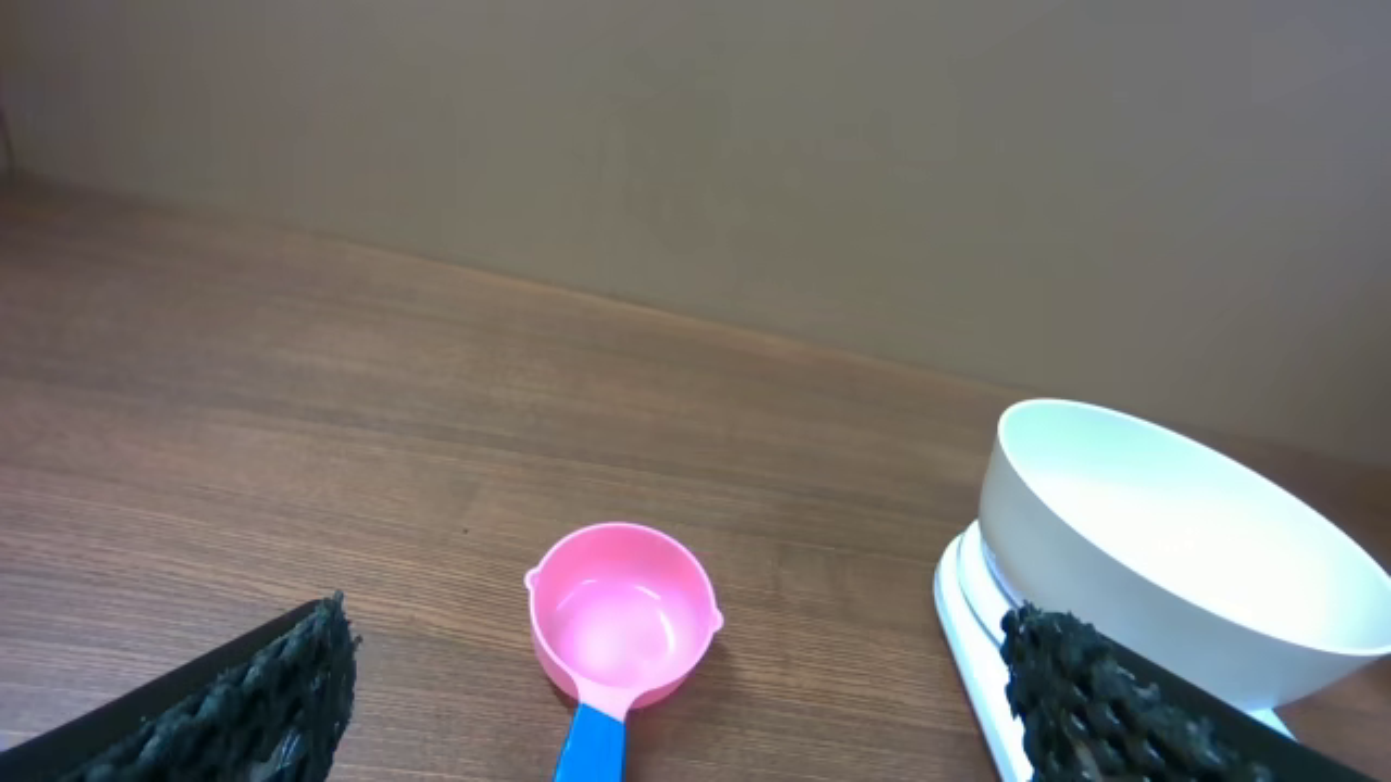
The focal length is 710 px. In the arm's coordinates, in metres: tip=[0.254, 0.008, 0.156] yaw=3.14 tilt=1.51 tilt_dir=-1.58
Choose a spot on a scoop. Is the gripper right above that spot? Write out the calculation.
Scoop: pixel (620, 631)
Going straight down, the gripper lands: below the image
Error right in the image ≈ 0.005 m
Error up in the image ≈ 0.146 m
Image right, in the arm's axes = (cos(yaw), sin(yaw)) = (cos(3.14), sin(3.14)) = (-1.000, 0.002)
Image up, in the arm's axes = (-sin(yaw), cos(yaw)) = (-0.002, -1.000)
Move = error right × image right + error up × image up = 0.005 × (-1.000, 0.002) + 0.146 × (-0.002, -1.000) = (-0.005, -0.146) m
Target = tip + move = (0.254, 0.008) + (-0.005, -0.146) = (0.249, -0.138) m
Length of the move = √((-0.005)² + (-0.146)²) = 0.146 m
Lined up (within 0.02 m)? 0.146 ≥ 0.02, so no
